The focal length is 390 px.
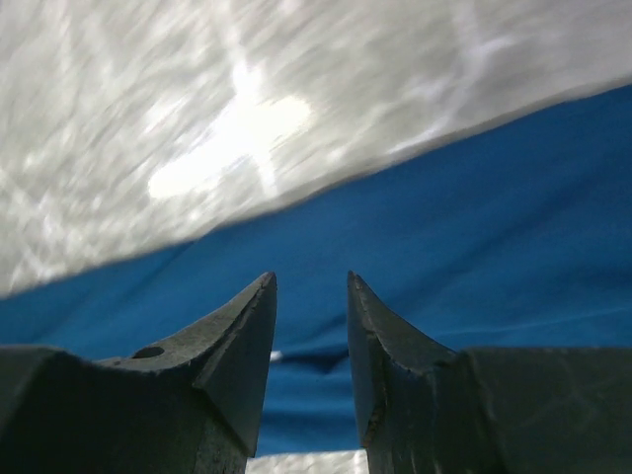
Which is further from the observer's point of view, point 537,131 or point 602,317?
point 602,317

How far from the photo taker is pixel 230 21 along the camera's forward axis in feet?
0.649

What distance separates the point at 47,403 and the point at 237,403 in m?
0.060

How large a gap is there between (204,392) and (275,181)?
175mm

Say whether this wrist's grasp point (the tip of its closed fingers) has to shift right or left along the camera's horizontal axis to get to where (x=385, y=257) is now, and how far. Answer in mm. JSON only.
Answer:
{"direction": "right", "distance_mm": 42}

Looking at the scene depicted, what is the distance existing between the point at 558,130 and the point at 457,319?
4.64 inches

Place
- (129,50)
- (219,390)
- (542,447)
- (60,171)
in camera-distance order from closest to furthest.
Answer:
(542,447), (219,390), (129,50), (60,171)

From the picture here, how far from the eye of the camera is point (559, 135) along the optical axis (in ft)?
0.639

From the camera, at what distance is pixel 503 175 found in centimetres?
20.6

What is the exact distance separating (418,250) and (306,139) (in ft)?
0.298

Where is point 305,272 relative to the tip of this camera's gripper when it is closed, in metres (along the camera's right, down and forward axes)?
(-0.006, 0.005, 0.099)

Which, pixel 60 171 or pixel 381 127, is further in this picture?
pixel 60 171

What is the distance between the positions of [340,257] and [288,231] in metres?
0.035

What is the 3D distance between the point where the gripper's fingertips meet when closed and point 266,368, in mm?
36

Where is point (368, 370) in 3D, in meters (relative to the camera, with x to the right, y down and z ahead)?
(0.009, 0.028, 0.079)

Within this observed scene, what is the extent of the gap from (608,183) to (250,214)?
0.649ft

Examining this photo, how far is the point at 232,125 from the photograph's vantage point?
8.68 inches

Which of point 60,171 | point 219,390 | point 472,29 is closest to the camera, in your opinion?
point 219,390

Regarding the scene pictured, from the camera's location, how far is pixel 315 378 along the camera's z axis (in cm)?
27.9

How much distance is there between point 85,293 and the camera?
0.283 metres

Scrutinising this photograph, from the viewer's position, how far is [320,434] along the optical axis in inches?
12.06

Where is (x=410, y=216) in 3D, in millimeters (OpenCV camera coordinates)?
(50, -10, 223)

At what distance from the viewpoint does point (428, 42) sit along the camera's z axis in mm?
189

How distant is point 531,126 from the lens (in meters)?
0.196

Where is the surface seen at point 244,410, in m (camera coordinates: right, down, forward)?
(-0.020, 0.044, 0.097)

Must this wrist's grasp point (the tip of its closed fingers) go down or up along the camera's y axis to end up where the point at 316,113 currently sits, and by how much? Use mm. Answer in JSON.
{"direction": "up", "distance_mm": 85}

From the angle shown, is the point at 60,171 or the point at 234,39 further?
the point at 60,171
